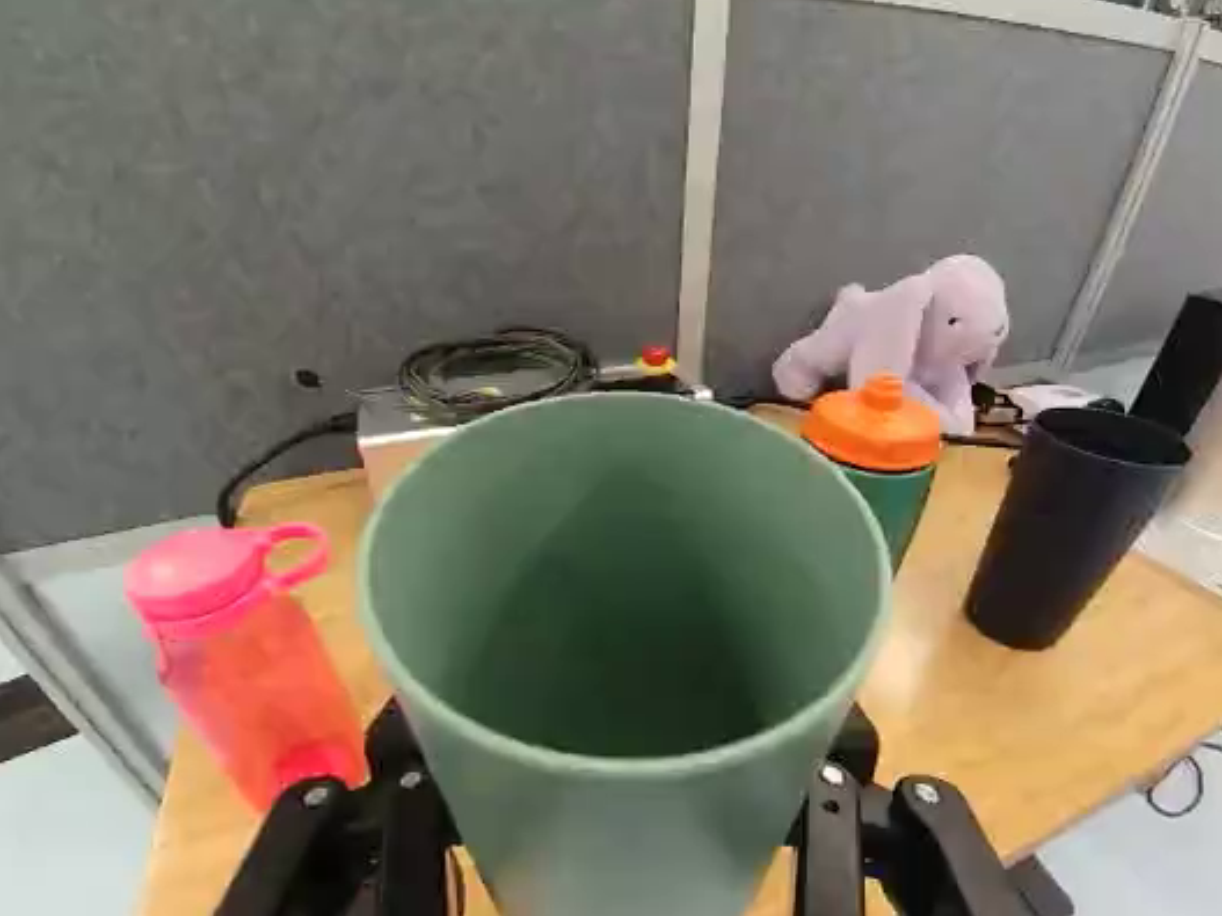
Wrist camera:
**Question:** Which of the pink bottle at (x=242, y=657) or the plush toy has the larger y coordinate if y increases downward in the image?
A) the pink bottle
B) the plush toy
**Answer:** A)

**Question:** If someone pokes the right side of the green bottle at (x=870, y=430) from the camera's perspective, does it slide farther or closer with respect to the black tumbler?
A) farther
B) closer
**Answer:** A)

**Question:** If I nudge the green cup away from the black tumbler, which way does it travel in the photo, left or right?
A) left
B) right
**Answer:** A)

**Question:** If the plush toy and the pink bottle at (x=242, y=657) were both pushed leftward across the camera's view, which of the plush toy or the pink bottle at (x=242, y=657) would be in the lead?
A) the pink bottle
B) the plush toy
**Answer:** A)

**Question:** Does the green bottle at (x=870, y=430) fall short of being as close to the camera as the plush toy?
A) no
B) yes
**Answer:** A)

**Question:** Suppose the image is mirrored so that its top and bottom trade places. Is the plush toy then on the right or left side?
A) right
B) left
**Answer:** A)

